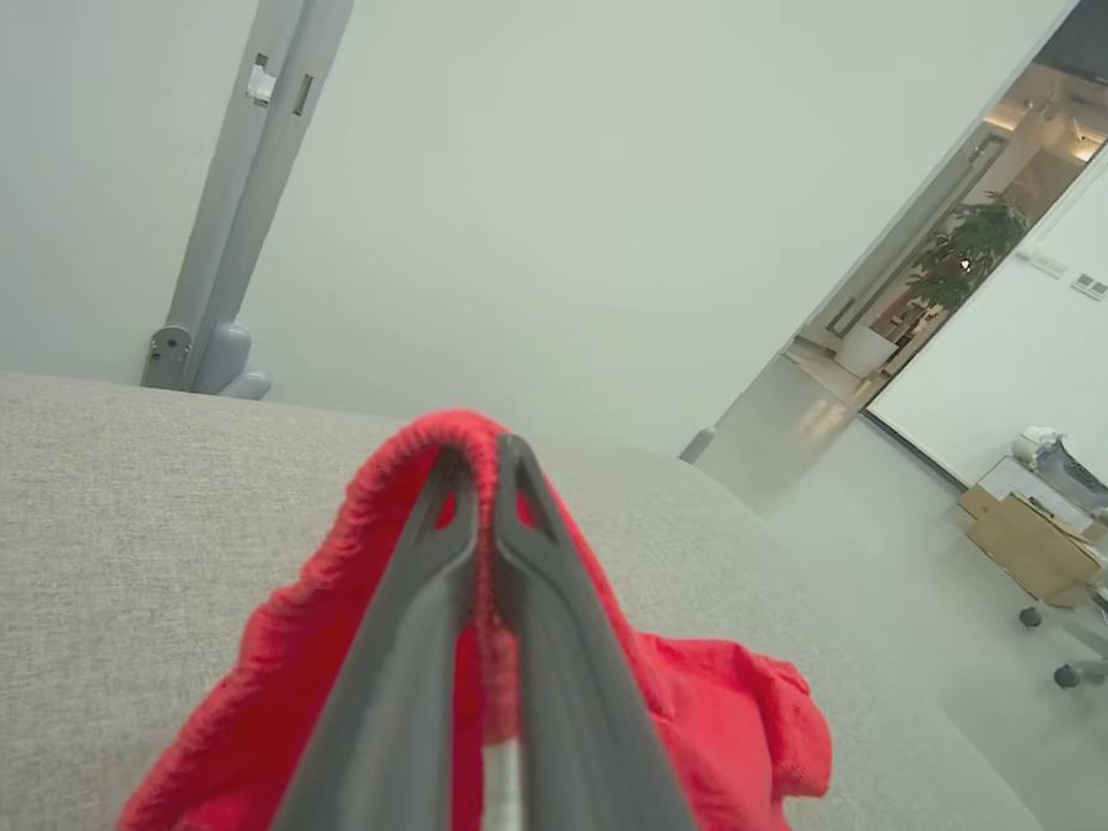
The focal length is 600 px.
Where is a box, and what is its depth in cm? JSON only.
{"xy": [1036, 548], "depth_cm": 259.3}
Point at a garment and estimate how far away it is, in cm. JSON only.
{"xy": [736, 716], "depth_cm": 26.4}
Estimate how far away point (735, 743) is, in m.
0.25
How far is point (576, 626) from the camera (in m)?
0.07
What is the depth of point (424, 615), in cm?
7.0
